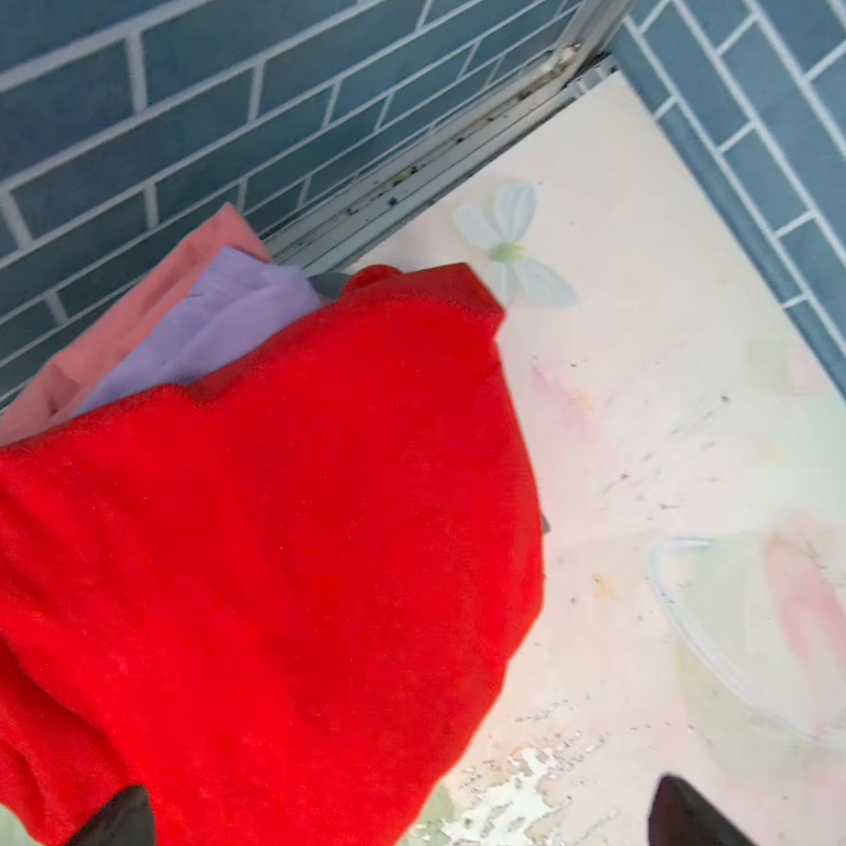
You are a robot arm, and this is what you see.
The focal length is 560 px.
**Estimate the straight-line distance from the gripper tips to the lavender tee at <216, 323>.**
About 7.9 inches from the lavender tee at <216, 323>.

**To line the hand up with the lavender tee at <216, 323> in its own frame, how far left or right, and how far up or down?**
It's 3.3 inches to the left and 0.9 inches up in the gripper's frame.

